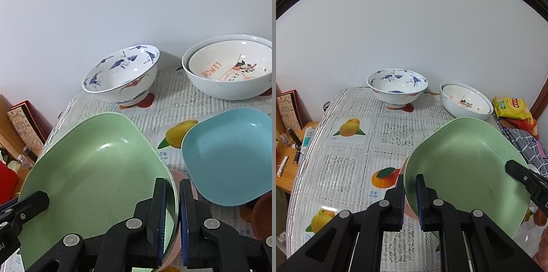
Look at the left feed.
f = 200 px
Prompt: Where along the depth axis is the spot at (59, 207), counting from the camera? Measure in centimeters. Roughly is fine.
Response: Somewhere near 18 cm.

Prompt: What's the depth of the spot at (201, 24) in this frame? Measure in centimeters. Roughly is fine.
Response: 39 cm from the camera.

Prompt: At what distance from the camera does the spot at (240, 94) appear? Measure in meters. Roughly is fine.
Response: It's roughly 0.29 m from the lens.

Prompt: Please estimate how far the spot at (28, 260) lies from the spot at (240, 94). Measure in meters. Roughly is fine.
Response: Roughly 0.35 m in a straight line.

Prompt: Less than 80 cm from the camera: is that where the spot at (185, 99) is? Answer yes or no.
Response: Yes

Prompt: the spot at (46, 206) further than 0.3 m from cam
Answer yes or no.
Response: No

